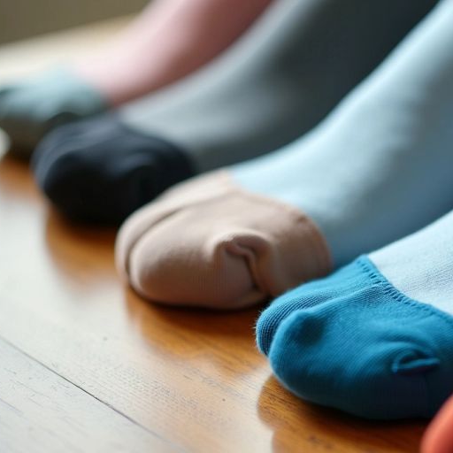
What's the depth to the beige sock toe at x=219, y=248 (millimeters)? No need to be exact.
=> About 688 millimetres.
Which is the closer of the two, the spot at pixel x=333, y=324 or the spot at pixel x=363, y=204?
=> The spot at pixel x=333, y=324.
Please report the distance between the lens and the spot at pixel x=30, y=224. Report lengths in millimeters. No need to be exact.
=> About 826 millimetres.
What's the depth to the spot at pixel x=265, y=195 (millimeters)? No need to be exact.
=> About 740 millimetres.
